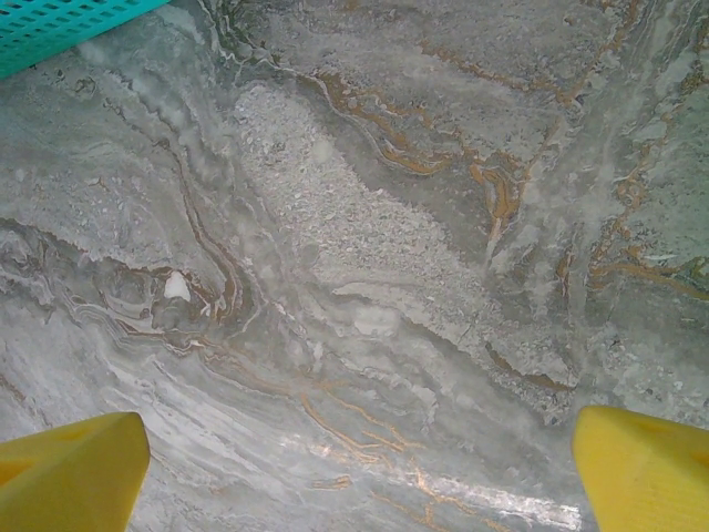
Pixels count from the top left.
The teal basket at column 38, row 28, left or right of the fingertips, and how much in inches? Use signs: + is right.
-7.6
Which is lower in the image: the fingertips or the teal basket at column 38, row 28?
the fingertips
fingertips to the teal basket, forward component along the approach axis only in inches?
8.9
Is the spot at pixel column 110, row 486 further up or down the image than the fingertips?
down
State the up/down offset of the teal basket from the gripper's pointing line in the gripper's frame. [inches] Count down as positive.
-3.6
